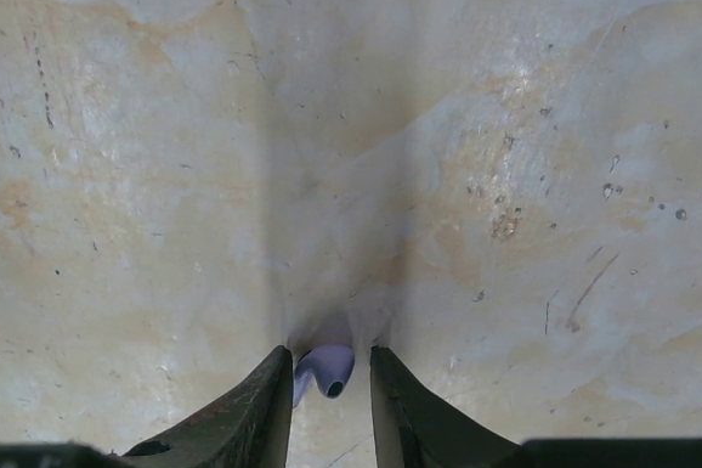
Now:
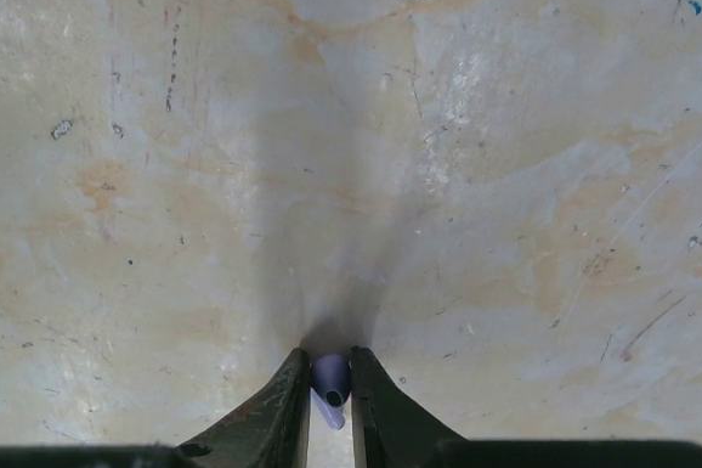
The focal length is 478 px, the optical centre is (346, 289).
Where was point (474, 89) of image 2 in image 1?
[318, 61]
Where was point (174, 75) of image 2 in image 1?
[47, 94]
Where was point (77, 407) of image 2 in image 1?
[49, 415]
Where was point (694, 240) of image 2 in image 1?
[608, 187]
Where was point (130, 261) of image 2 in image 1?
[57, 272]
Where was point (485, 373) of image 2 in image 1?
[420, 356]
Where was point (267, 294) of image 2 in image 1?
[183, 291]
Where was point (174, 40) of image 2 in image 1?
[38, 62]
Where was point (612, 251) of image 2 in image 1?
[518, 210]
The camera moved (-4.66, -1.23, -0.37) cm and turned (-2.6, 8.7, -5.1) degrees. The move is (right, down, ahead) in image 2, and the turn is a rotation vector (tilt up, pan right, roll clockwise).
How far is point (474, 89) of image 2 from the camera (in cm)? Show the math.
Match in image 1: (318, 61)
Lens distortion: small
Corrected for the turn = (318, 61) rotated by (2.6, -8.7, 5.1) degrees = (265, 24)
Disparity in x = 265 - 474 = -209 px
Pixels from centre = 265 - 346 = -81 px
Depth = (focal length · move right - pixels from centre · move ahead) / disparity = (478 · (-4.66) - (-81) · (-0.37)) / (-209) = (-2227.48 - 29.97) / (-209) = -2257.45 / (-209) = 10.8 cm
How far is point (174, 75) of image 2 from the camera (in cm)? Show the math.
Match in image 1: (47, 94)
Lens distortion: small
Corrected for the turn = (47, 94) rotated by (2.6, -8.7, 5.1) degrees = (-51, 10)
Disparity in x = -51 - 174 = -225 px
Pixels from centre = -51 - 346 = -397 px
Depth = (focal length · move right - pixels from centre · move ahead) / disparity = (478 · (-4.66) - (-397) · (-0.37)) / (-225) = (-2227.48 - 146.89) / (-225) = -2374.37 / (-225) = 10.6 cm
